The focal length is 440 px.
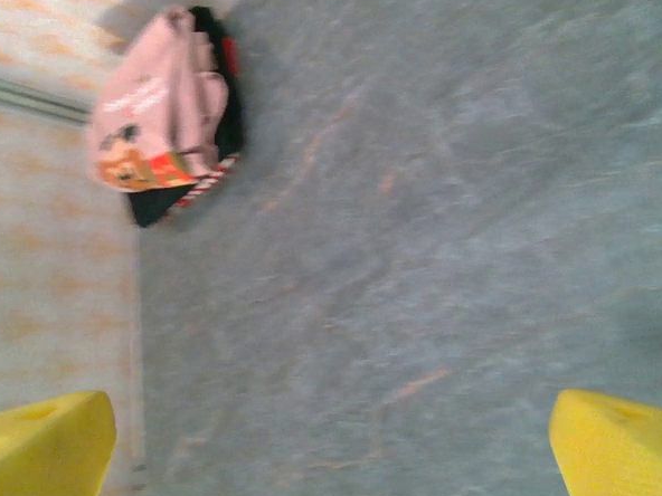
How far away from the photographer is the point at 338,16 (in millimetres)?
458

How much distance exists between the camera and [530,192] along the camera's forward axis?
1.010 ft

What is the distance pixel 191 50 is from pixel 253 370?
38.9cm

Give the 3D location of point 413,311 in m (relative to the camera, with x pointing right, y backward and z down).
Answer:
(0.069, -0.366, 0.053)

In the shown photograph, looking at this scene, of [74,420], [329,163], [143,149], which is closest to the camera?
[74,420]

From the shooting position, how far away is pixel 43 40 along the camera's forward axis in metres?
0.668

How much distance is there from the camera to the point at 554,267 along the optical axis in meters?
0.293

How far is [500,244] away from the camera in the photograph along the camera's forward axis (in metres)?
0.320

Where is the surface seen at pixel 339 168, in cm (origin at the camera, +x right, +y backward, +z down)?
(0.8, -43.8, -8.0)

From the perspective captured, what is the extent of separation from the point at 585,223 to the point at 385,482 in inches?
10.31

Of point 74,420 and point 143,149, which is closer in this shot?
point 74,420

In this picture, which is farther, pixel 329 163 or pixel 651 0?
pixel 329 163

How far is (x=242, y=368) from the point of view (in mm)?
523

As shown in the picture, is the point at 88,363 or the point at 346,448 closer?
the point at 346,448

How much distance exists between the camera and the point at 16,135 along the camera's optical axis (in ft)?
2.486

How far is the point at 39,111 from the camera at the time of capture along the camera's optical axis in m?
0.781

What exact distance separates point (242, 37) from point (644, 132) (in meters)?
0.495

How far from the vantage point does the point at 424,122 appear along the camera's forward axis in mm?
374

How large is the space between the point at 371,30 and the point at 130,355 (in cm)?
69.8

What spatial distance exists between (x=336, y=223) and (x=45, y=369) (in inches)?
23.08

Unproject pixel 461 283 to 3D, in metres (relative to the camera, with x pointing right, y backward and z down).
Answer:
(0.101, -0.339, 0.027)

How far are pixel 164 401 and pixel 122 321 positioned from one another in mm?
235

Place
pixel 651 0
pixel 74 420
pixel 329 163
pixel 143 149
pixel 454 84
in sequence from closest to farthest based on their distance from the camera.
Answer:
pixel 74 420, pixel 651 0, pixel 454 84, pixel 329 163, pixel 143 149
